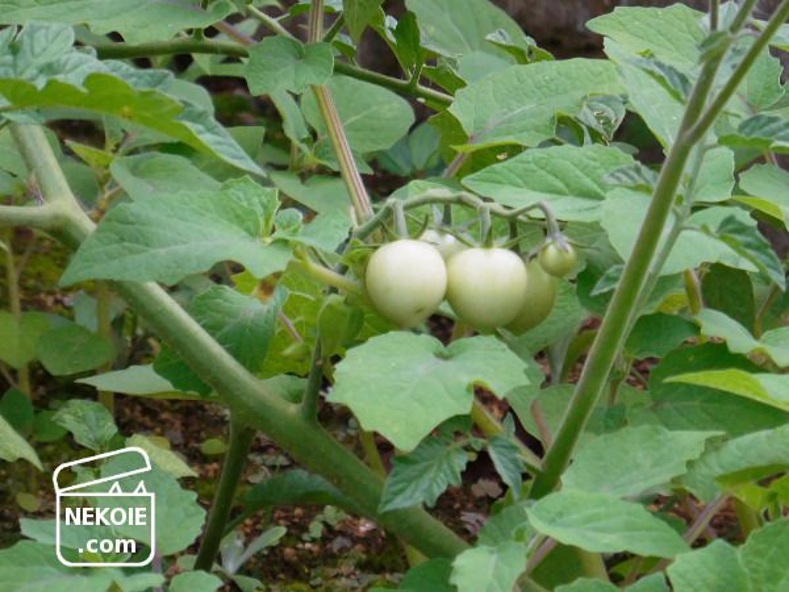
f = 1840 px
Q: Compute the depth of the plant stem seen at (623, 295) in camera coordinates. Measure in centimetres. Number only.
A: 57.1
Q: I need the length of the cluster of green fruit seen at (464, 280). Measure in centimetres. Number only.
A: 6.6
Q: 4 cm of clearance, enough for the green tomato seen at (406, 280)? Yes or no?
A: Yes.
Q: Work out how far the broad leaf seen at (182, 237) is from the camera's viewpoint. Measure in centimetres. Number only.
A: 58.3
